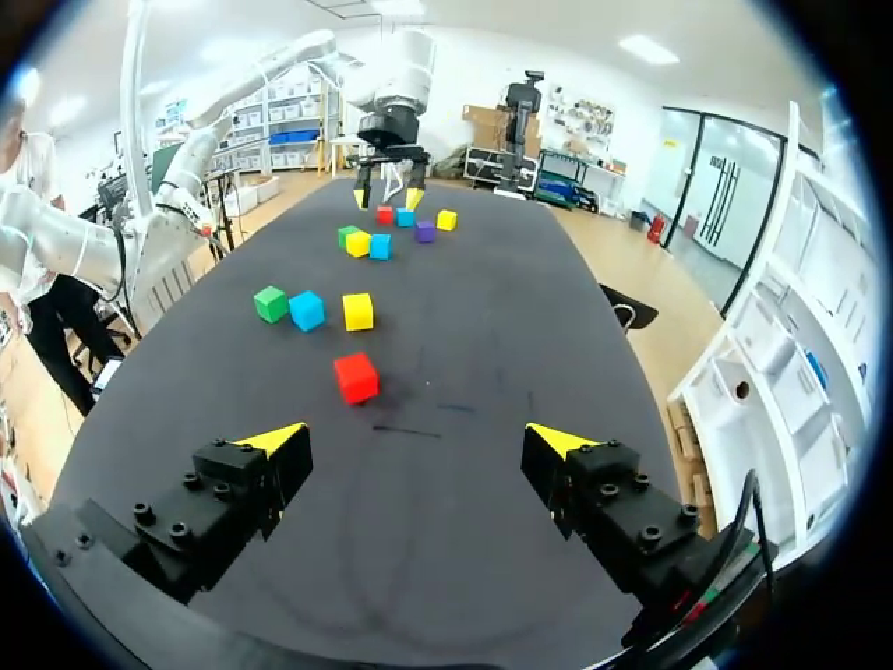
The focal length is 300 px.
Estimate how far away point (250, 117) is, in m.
3.360
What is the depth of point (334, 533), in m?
0.166
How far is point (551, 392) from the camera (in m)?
0.286
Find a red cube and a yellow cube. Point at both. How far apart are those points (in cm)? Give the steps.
Red cube: at (355, 373), depth ≈ 24.7 cm
Yellow cube: at (357, 303), depth ≈ 32.0 cm
Offset in the image plane ≈ 6.7 cm
Depth offset = 32.0 - 24.7 = 7.3 cm
Total distance = √(offset in the image plane² + depth offset²) = √(6.7² + 7.3²) = 9.9 cm
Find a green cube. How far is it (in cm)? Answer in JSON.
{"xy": [271, 303], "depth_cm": 30.9}
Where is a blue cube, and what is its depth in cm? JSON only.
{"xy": [309, 313], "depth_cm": 30.9}
